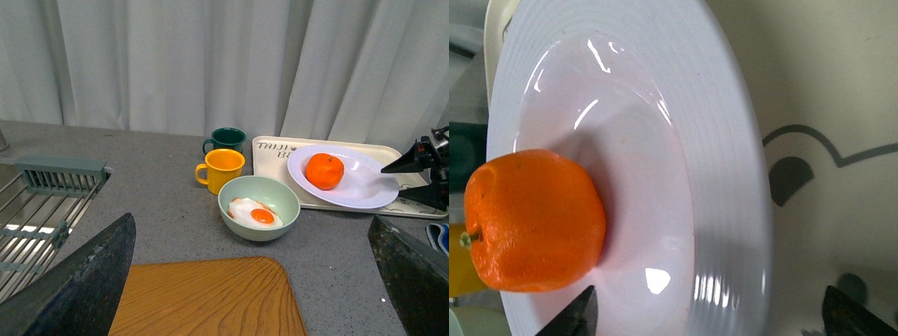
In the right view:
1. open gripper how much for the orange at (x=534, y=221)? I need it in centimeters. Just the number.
6.4
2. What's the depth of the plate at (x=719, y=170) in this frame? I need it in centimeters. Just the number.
10.1
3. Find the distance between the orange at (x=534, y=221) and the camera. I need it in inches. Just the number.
6.3
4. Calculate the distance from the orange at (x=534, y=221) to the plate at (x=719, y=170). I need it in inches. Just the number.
3.7
